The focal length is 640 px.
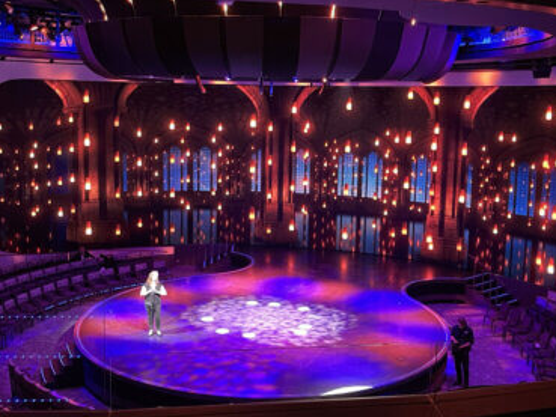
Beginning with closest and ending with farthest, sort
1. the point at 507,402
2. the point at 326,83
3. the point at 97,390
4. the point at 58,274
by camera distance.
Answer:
the point at 507,402
the point at 326,83
the point at 97,390
the point at 58,274

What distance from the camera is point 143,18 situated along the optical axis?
4600 mm

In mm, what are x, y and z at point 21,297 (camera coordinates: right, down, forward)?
(-5042, 1747, 12607)

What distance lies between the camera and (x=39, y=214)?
62.1ft

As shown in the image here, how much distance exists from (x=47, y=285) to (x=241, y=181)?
8955 mm

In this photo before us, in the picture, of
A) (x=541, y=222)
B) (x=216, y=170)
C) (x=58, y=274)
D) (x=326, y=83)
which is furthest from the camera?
(x=216, y=170)

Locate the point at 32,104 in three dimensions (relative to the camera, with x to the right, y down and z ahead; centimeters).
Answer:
(-723, -306, 1873)

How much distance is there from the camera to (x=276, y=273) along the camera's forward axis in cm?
1519

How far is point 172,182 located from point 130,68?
16.1 metres

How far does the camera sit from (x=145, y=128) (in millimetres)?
20545

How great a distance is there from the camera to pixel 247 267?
51.5 ft

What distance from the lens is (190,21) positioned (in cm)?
446

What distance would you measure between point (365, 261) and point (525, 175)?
5077 mm

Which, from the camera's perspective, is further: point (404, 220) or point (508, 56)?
point (404, 220)

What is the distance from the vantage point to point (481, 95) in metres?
16.6

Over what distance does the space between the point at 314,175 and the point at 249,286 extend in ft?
25.7

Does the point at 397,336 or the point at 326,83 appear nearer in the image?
the point at 326,83

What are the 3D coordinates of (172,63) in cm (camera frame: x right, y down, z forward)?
(-80, -110, 483)

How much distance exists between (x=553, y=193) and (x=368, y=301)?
7356 millimetres

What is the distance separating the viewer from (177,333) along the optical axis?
33.8 ft

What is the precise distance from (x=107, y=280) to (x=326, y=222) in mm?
8104

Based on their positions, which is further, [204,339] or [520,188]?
[520,188]

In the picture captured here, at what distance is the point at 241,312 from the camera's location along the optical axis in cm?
1163
